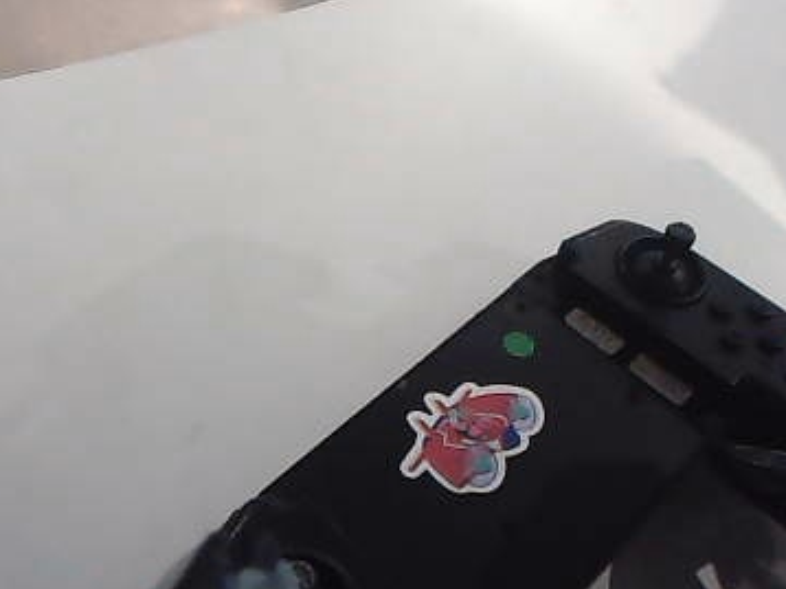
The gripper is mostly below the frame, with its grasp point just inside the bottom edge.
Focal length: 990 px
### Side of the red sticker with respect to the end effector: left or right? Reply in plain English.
Easy: right.

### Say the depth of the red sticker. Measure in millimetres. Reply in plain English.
Roughly 301 mm.

